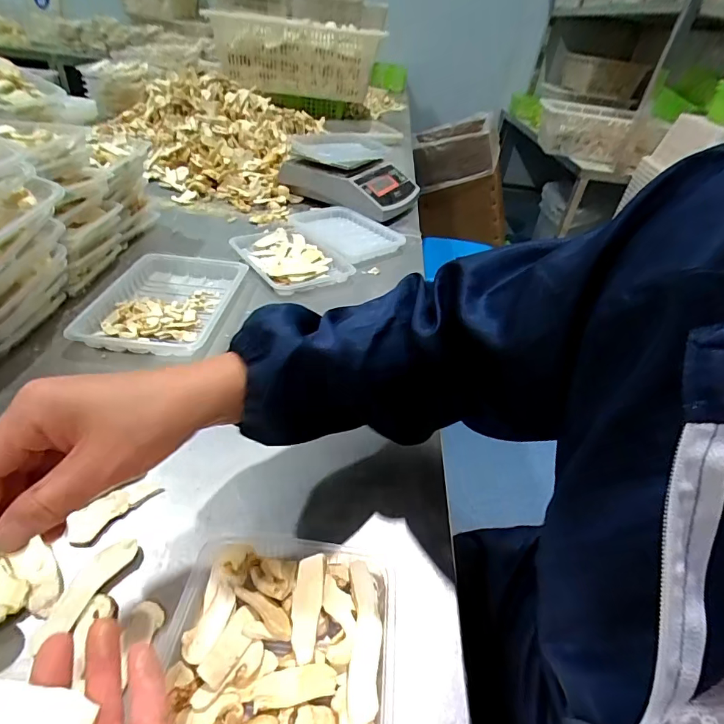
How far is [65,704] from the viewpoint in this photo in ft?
0.643

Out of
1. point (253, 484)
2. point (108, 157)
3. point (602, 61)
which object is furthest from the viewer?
point (602, 61)

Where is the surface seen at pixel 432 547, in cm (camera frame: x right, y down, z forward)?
(5.6, 14.7, 34.8)

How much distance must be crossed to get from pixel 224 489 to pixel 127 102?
45.44 inches

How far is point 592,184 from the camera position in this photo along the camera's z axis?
1.911 meters

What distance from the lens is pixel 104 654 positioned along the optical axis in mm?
212

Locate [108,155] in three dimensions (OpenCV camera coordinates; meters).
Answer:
(-0.341, -0.278, 0.589)

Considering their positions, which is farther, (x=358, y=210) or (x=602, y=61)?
(x=602, y=61)

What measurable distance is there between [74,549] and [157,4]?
7.195 feet

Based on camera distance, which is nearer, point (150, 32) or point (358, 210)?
point (358, 210)

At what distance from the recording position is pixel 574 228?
204.9 centimetres

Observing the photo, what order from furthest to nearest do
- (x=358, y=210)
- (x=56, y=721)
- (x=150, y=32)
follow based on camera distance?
(x=150, y=32) > (x=358, y=210) > (x=56, y=721)

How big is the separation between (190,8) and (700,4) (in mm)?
1774

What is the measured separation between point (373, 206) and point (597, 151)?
157.8 centimetres

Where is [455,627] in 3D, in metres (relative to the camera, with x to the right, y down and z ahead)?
(0.064, 0.184, 0.303)

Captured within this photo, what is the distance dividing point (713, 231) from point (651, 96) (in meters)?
2.034

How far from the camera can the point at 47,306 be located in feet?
1.629

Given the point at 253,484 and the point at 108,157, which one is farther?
the point at 108,157

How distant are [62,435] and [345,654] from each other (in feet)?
0.674

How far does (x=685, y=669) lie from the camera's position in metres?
0.155

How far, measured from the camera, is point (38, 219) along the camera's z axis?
16.46 inches

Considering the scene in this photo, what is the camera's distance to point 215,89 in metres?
0.966

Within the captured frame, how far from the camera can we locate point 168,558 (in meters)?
0.320
